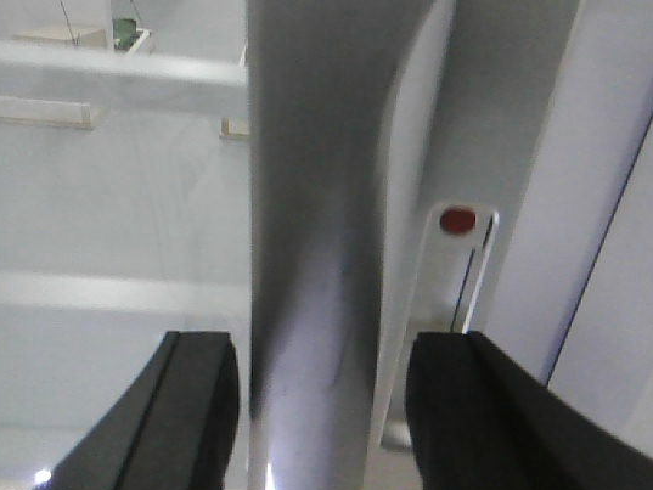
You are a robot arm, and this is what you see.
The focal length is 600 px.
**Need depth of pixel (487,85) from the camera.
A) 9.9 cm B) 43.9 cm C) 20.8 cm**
C

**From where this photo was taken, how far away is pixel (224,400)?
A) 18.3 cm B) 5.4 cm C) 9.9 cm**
C

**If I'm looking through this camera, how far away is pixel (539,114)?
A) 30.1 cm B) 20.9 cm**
B

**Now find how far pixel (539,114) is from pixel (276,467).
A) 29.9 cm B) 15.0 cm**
B

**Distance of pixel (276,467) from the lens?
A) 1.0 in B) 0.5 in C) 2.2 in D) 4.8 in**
D

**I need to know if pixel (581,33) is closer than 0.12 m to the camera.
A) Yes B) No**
B

